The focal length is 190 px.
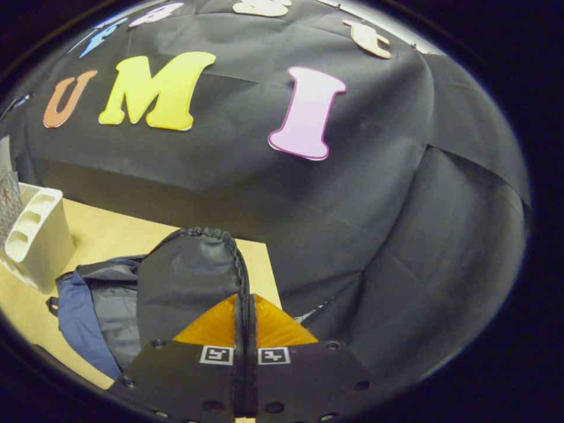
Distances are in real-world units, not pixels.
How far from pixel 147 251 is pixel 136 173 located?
0.923 feet

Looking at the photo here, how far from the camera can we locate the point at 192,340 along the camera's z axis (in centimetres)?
6.7

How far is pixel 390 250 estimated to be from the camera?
0.646 m

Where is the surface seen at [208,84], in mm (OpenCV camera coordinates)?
(-168, -401, 392)

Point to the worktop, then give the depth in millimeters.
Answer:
(106, 241), 397 millimeters

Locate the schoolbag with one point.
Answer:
(148, 293)

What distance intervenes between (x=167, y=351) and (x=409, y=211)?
30.46 inches

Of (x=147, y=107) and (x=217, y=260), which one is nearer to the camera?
(x=217, y=260)

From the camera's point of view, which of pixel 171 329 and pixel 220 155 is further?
pixel 220 155

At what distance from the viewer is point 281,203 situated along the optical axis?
60.6cm

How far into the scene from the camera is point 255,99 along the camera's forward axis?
43.1 cm

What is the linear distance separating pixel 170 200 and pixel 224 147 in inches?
10.18

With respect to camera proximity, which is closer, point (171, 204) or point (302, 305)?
point (171, 204)

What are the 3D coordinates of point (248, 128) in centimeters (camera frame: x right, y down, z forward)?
(-7.8, -25.2, 46.7)

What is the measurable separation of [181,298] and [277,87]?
54.5cm

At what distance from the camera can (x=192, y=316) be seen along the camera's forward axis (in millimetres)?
118

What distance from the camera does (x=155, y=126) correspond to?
1.386 feet

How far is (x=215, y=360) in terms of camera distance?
2.03 inches

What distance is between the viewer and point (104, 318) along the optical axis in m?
0.198
